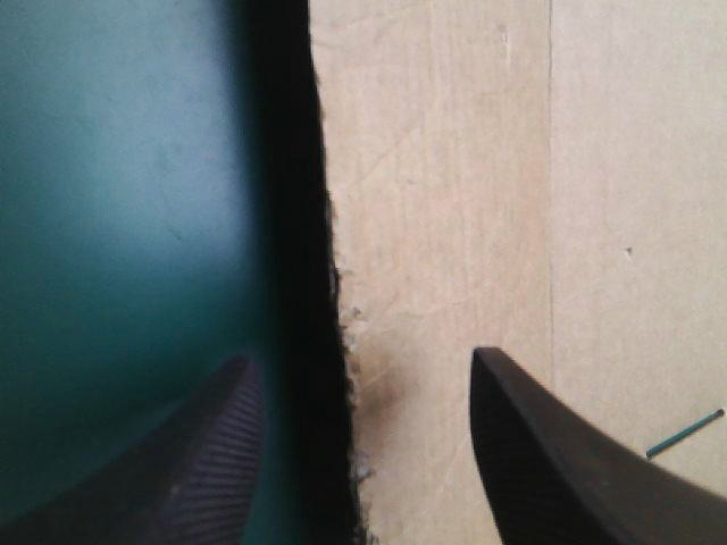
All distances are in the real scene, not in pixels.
The direct distance between point <80, 232> and point <80, 277> works out to 0.9 cm.
Relative to the camera, point <308, 519> sits at a depth of 15.5 cm.
The scene depth at point <193, 256> is 12.8 cm.
